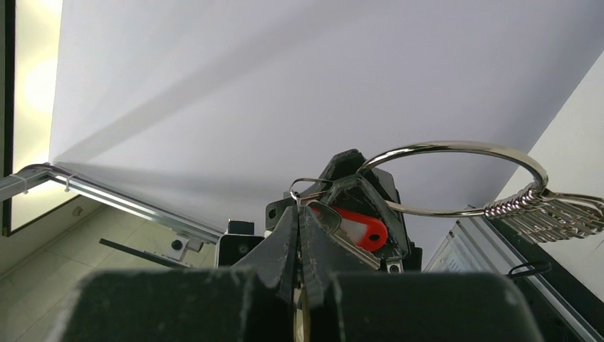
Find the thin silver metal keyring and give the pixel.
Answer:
[464, 144]

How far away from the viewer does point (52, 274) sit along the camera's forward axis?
2.441m

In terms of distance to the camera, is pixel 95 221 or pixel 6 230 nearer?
pixel 6 230

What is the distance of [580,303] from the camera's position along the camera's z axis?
0.377 m

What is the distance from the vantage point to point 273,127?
0.624 meters

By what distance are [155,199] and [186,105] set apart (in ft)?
0.817

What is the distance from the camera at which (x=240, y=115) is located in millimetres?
620

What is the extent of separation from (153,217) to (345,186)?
689 mm

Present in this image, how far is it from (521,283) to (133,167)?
769 mm

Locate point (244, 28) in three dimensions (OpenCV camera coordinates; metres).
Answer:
(-0.104, -0.261, 0.552)

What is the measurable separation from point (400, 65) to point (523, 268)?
0.387m

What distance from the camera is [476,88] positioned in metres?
0.555

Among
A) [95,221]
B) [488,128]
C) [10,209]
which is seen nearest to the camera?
[488,128]

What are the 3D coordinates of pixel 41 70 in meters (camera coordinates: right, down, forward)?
(-1.390, -0.548, 1.623)

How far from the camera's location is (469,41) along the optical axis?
1.718 ft

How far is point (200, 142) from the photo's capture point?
2.136 ft

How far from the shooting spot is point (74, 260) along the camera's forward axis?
2612 millimetres

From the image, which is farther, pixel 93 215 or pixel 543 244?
pixel 93 215
